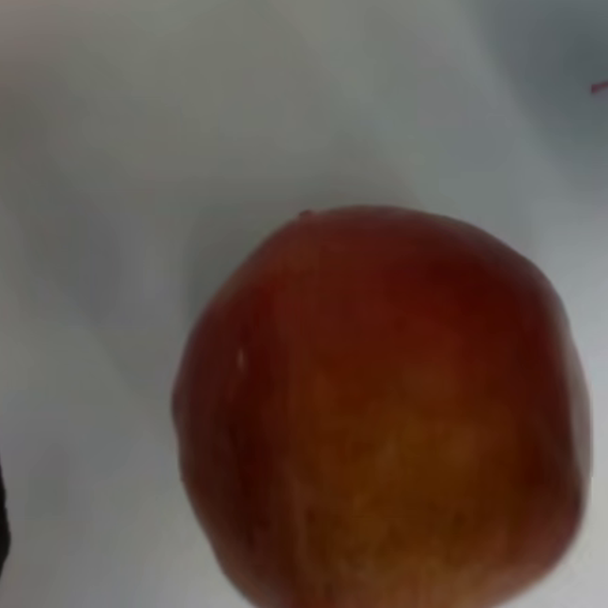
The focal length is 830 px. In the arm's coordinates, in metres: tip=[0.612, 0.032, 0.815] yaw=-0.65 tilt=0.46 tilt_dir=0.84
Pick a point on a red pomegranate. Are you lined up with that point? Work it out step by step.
Red pomegranate: at (385, 402)
Where the gripper would land: (349, 488)
Offset right in the picture ≈ 0.003 m
Offset up in the picture ≈ 0.013 m
Picture right, in the arm's axes = (cos(yaw), sin(yaw)) = (cos(-0.65), sin(-0.65)) = (0.796, -0.605)
Picture up, in the arm's axes = (-sin(yaw), cos(yaw)) = (0.605, 0.796)
Move = offset right * picture right + offset up * picture up = 0.003 * (0.796, -0.605) + 0.013 * (0.605, 0.796) = (0.010, 0.009) m
Goal = tip + move = (0.612, 0.032) + (0.010, 0.009) = (0.622, 0.041) m
Length of the move = sqrt(0.010^2 + 0.009^2) = 0.013 m
Lined up (within 0.02 m)? 0.013 < 0.02, so yes
